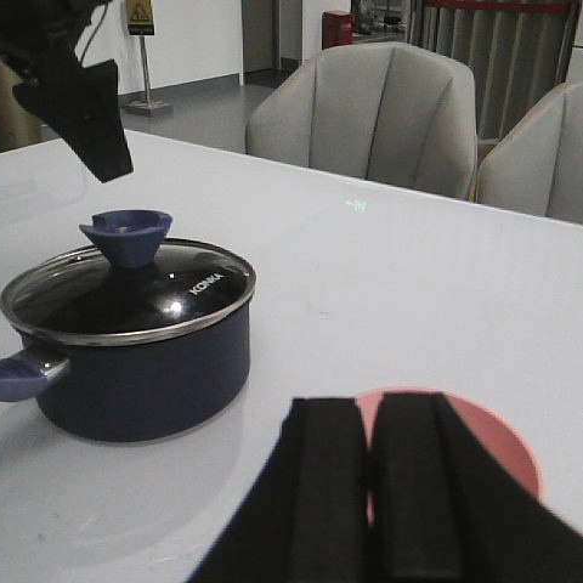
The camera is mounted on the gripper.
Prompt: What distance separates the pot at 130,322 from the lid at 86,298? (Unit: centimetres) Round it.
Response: 4

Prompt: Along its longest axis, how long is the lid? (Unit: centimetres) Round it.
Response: 17

